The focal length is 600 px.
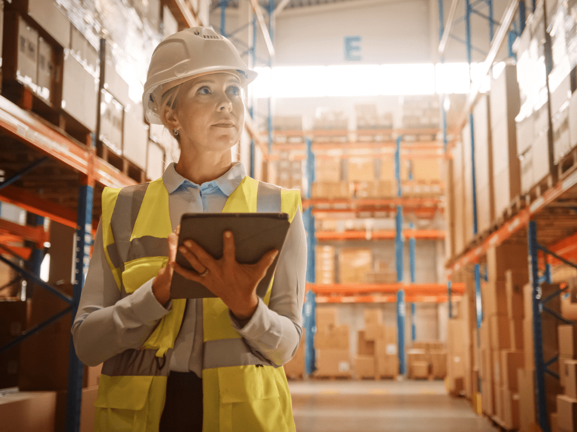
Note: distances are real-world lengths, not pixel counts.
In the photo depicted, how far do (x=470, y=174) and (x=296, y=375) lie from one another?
7.36 m

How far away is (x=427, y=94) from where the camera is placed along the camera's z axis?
1855 centimetres

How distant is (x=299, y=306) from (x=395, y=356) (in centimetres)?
1322

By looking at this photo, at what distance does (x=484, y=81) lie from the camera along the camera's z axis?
8132 millimetres

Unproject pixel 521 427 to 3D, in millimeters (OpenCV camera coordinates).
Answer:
(2638, 2404, 6634)

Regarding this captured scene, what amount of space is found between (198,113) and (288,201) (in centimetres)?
26

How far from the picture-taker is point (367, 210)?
15.7 metres

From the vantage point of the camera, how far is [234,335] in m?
1.11

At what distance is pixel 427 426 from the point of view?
7.74 metres

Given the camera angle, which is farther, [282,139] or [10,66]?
[282,139]

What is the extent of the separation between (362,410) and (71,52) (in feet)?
22.5

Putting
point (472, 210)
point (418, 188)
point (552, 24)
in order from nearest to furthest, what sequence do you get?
point (552, 24)
point (472, 210)
point (418, 188)

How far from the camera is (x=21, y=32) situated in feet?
12.4

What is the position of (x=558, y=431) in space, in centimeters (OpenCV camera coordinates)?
(258, 206, 559)

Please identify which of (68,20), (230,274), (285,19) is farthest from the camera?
(285,19)

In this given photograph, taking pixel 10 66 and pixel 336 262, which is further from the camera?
pixel 336 262

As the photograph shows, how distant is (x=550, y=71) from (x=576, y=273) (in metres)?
8.83

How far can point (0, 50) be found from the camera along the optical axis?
3.51m

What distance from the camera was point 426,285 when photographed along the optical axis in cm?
1511

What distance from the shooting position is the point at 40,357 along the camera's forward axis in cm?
478

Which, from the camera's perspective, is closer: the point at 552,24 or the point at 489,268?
the point at 552,24

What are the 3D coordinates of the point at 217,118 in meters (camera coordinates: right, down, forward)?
(-0.15, -0.20, 1.25)

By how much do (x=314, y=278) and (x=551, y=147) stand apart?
408 inches
